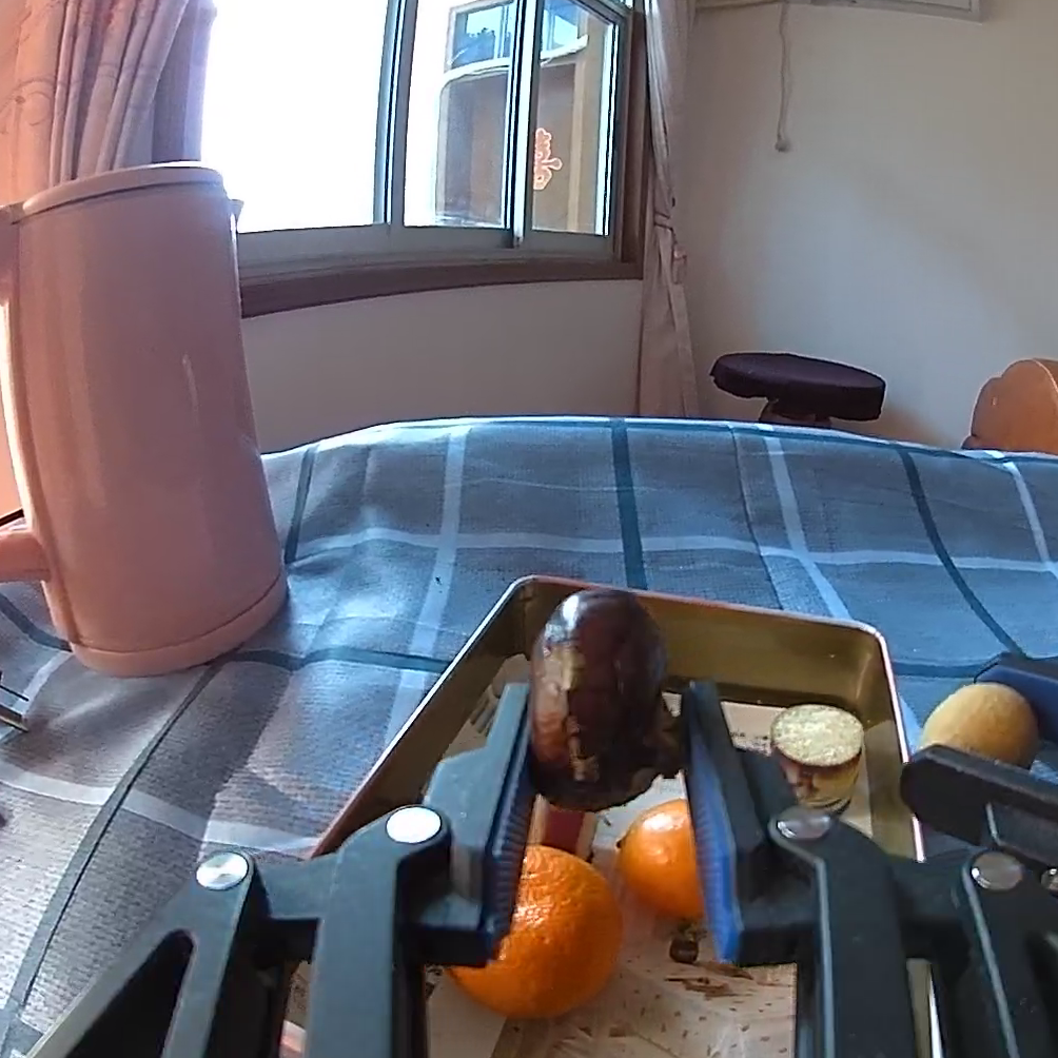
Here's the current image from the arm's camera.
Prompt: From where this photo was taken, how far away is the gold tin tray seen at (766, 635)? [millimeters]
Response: Looks like 249 millimeters.

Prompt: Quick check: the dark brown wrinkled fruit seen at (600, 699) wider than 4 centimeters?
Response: No

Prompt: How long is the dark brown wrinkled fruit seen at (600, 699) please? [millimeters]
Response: About 37 millimeters.

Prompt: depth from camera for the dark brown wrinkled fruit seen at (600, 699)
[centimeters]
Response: Approximately 9.7 centimeters.

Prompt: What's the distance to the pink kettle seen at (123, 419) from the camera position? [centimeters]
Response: Its depth is about 21.8 centimeters.

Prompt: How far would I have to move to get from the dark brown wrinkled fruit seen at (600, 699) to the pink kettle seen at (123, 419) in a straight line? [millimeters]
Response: Straight line: 253 millimeters.

